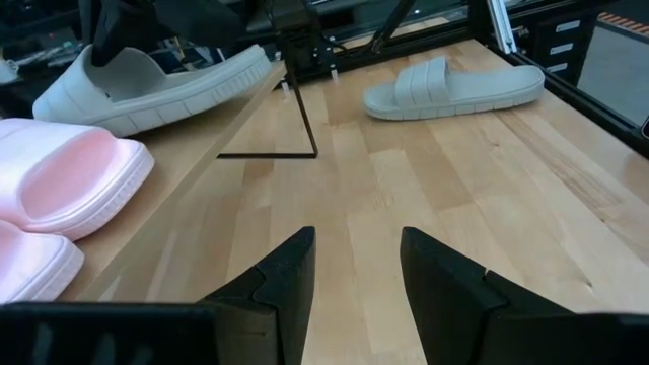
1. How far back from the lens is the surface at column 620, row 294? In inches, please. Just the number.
10.1
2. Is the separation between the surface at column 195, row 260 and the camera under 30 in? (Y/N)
Y
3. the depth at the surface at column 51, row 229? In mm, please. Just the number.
189
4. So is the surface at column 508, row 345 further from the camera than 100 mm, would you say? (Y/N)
N
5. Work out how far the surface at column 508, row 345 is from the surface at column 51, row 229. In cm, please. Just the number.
23.4
